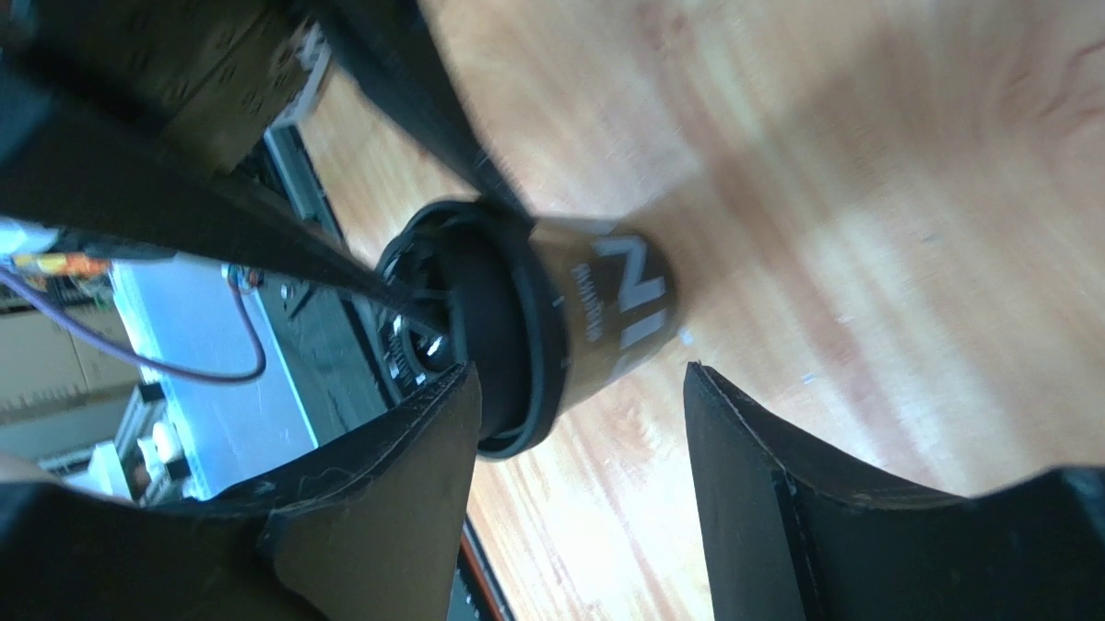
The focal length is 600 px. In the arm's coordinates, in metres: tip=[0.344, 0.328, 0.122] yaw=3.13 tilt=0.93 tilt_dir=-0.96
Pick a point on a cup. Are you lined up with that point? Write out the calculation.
Cup: pixel (609, 309)
Going straight down, the gripper lands at: (753, 311)
Error right in the picture ≈ -0.025 m
Error up in the picture ≈ 0.007 m
Picture right, in the arm's axes = (cos(yaw), sin(yaw)) = (cos(3.13), sin(3.13)) = (-1.000, 0.012)
Picture up, in the arm's axes = (-sin(yaw), cos(yaw)) = (-0.012, -1.000)
Move = error right × picture right + error up × picture up = -0.025 × (-1.000, 0.012) + 0.007 × (-0.012, -1.000) = (0.025, -0.007) m
New position = tip + move = (0.344, 0.328) + (0.025, -0.007) = (0.369, 0.321) m
Length of the move = √(0.025² + (-0.007)²) = 0.026 m
Lined up (within 0.02 m)? 0.026 ≥ 0.02, so no
